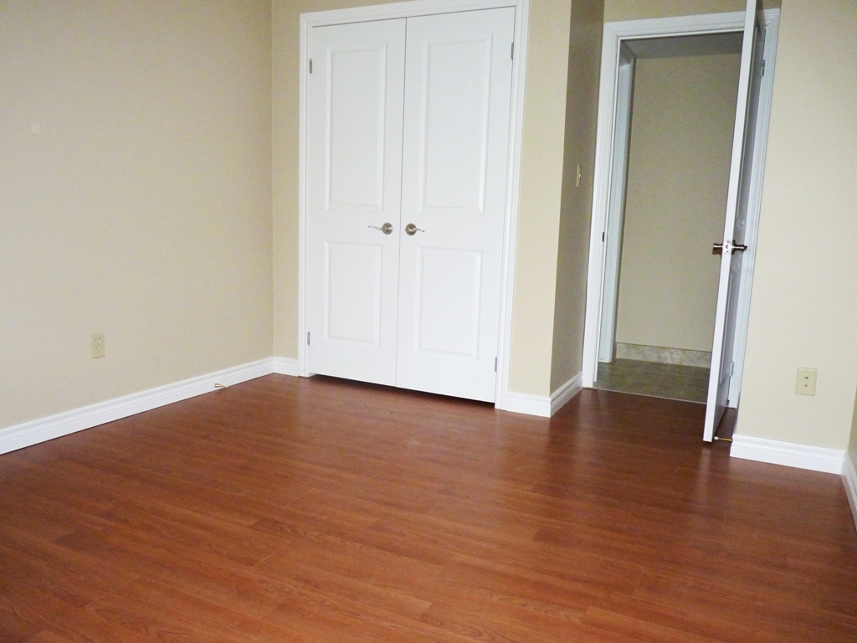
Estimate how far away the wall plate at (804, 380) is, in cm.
282.3
